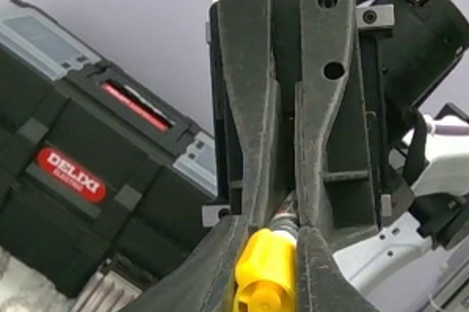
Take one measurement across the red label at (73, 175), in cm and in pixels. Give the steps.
True span ≈ 8.1 cm
Endpoints: (39, 152), (104, 197)
Span in pixels = sqrt((104 - 39)^2 + (197 - 152)^2) = 79 px
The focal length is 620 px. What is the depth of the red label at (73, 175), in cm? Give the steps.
Distance from the camera = focal length * true span / span in pixels = 620 * 8.1 / 79 = 63.6 cm
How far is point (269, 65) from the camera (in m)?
0.230
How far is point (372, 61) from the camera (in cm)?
26.3
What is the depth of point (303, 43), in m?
0.232
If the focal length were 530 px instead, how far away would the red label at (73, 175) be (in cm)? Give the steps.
Distance from the camera = focal length * true span / span in pixels = 530 * 8.1 / 79 = 54.3 cm
